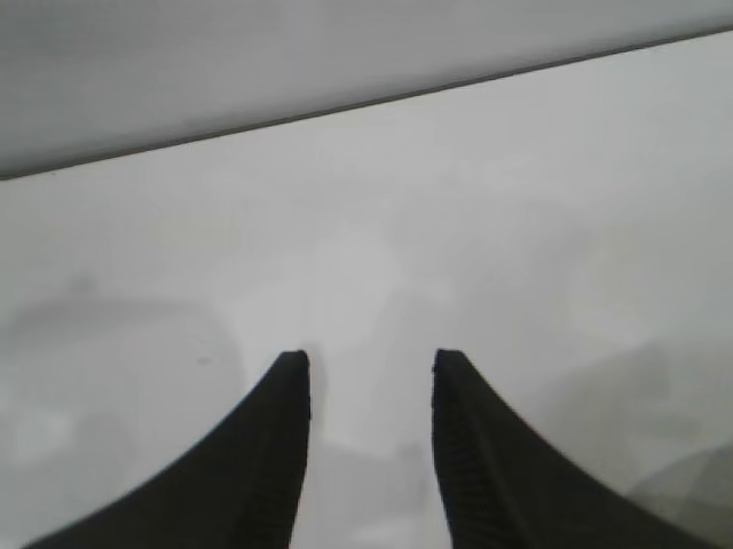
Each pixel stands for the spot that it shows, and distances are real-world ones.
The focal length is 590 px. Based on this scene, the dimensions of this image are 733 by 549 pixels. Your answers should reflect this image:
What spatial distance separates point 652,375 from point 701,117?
148mm

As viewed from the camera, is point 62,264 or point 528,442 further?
point 62,264

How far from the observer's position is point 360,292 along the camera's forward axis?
258 mm

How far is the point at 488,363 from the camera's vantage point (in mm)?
261

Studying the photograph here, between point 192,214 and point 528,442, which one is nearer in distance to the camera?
point 528,442

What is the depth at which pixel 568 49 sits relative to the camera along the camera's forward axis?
0.31 metres

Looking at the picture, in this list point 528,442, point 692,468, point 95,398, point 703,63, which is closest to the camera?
point 528,442

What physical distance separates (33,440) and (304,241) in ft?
0.41

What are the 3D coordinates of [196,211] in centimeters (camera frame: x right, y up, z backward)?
(-7.5, 2.0, -25.1)

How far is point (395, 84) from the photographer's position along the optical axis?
0.28m

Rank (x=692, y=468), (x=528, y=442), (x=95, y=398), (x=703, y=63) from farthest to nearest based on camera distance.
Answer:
(x=703, y=63) > (x=692, y=468) > (x=95, y=398) > (x=528, y=442)

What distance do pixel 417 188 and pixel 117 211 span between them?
13.0 cm

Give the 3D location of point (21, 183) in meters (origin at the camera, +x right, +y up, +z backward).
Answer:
(-0.140, 0.030, -0.237)

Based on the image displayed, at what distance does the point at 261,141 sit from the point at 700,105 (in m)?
0.24

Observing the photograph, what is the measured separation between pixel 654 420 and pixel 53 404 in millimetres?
251

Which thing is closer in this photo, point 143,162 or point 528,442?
point 528,442

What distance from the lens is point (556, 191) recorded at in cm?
29.1

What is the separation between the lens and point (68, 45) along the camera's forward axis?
193mm

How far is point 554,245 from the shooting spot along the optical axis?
11.14 inches

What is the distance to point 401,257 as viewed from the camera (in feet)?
0.87

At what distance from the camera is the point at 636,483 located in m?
0.26

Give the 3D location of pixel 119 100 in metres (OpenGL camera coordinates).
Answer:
(-0.098, 0.061, -0.229)

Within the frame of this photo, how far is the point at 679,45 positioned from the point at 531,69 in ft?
0.30
